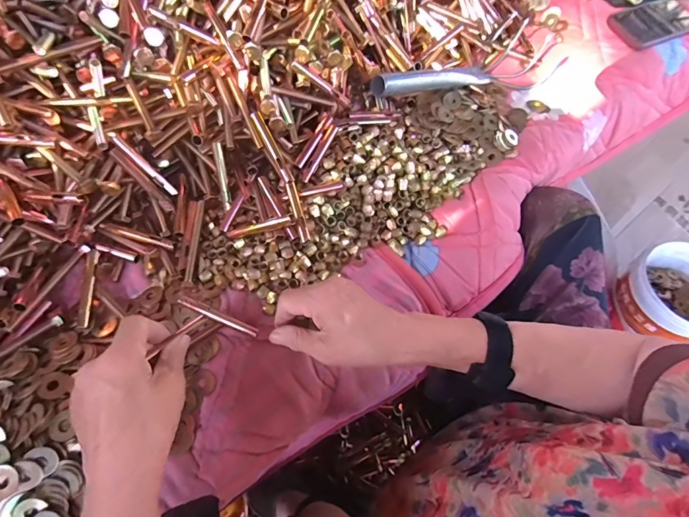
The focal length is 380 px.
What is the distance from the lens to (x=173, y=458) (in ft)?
1.101

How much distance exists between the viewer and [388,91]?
0.432 metres

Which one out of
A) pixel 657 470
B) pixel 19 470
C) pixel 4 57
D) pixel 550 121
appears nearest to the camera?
pixel 657 470

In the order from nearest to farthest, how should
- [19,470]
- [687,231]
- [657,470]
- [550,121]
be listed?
[657,470]
[19,470]
[550,121]
[687,231]

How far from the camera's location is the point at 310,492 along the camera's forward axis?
0.682 metres

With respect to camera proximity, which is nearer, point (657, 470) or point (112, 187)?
point (657, 470)

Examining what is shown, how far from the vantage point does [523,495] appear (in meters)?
0.255

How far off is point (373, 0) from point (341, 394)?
0.501m

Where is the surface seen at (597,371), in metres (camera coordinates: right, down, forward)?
(0.193, 0.087, 0.289)

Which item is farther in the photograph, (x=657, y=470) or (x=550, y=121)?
(x=550, y=121)

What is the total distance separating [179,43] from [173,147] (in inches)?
4.48

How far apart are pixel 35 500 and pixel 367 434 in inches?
20.65

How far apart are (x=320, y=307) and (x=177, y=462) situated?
19.0 centimetres

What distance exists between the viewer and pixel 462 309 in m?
0.449

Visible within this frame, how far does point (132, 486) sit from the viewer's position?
0.240 meters

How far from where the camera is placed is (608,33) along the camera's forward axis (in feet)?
2.000

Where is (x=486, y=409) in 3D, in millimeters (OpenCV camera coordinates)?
(174, 185, 464)

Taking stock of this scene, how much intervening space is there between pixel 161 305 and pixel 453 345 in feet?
0.986

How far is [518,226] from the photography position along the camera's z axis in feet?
1.533

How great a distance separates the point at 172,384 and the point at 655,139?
59.76 inches

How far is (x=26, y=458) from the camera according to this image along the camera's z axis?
305 mm

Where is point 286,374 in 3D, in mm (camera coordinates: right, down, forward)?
(-58, 115, 375)

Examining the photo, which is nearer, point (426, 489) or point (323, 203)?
point (426, 489)
